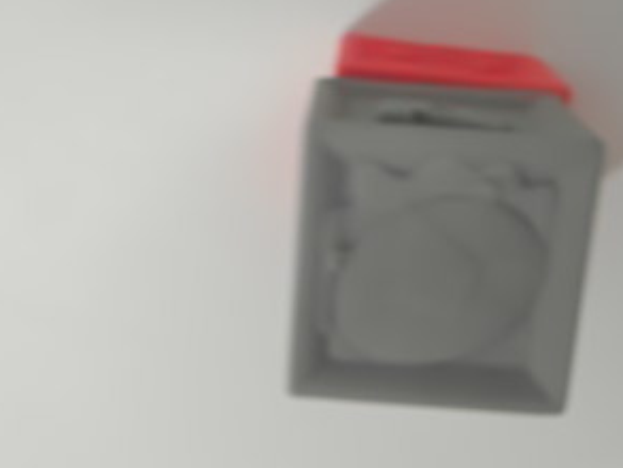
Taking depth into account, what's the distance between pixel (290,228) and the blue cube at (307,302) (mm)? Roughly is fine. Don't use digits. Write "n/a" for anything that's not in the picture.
n/a
Depth to the grey cube at (445,249), please. Give it in mm. Roughly is fine. Don't use digits. Write "n/a" for anything that's not in the picture.
one hundred ninety-six millimetres
Find the depth of pixel (141,222). Give it in mm. Roughly is fine. Don't use digits.
three hundred seven millimetres
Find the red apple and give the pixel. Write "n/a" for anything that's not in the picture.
n/a
